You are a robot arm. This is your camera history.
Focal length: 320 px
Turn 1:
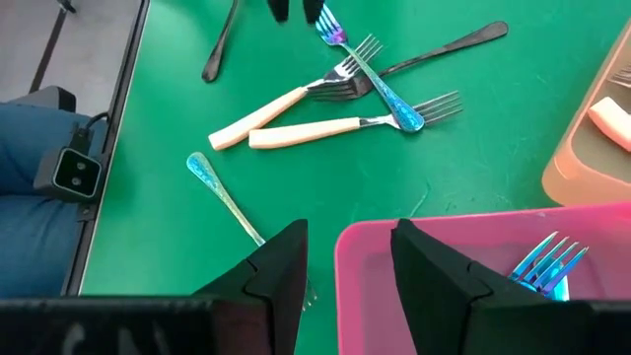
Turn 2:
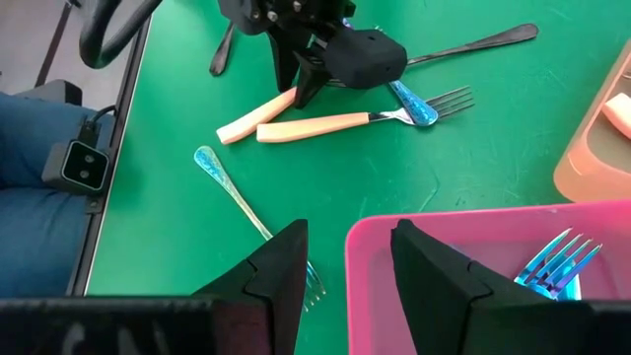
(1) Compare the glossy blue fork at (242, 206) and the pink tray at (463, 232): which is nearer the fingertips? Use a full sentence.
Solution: When the glossy blue fork at (242, 206) and the pink tray at (463, 232) are compared by distance to the fingertips, the closer is the pink tray.
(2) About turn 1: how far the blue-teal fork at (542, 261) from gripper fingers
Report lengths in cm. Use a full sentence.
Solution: From the end effector fingertips to the blue-teal fork at (542, 261) it is 17.7 cm.
